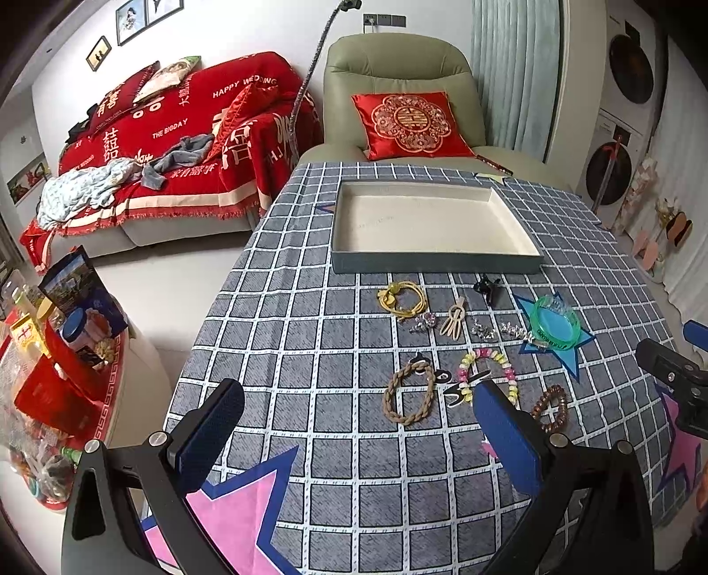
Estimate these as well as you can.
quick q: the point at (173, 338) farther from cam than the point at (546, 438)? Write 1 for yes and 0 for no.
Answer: 1
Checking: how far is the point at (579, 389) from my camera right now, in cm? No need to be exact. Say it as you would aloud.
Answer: Twenty-two centimetres
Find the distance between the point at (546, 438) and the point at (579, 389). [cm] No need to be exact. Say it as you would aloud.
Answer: Twenty-six centimetres
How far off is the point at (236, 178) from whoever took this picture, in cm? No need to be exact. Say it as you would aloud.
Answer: Eighty-eight centimetres
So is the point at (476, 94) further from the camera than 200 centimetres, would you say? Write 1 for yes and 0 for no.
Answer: 0
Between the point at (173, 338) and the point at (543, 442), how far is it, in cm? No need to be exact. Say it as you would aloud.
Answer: One hundred twenty-one centimetres
